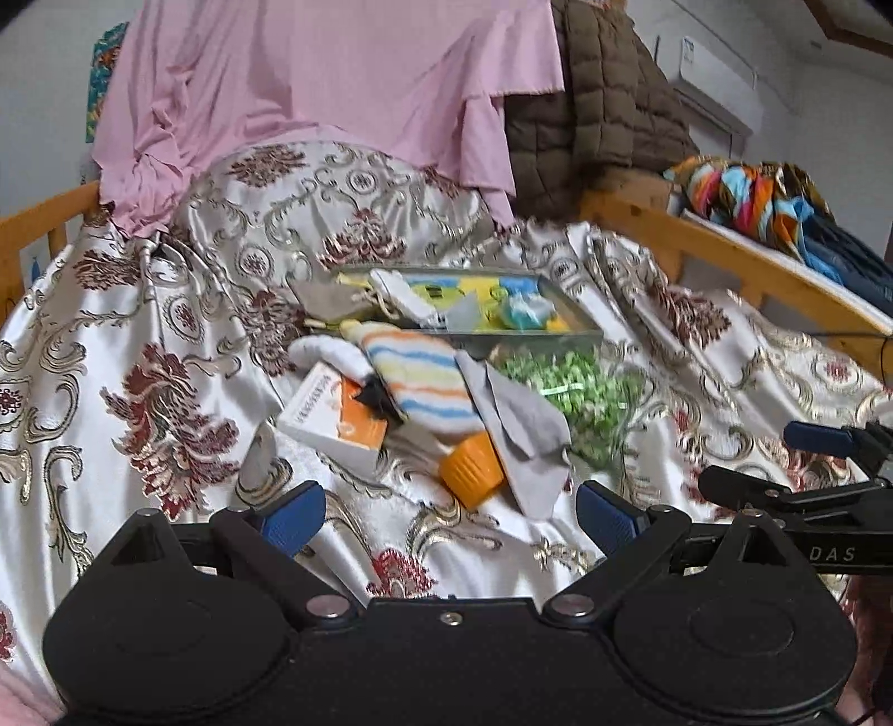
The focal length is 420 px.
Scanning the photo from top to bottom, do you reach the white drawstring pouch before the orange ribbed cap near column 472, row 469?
Yes.
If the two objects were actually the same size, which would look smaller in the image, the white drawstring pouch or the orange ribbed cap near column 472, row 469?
The white drawstring pouch.
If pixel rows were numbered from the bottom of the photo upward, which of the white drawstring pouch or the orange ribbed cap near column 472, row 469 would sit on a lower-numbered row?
The orange ribbed cap.
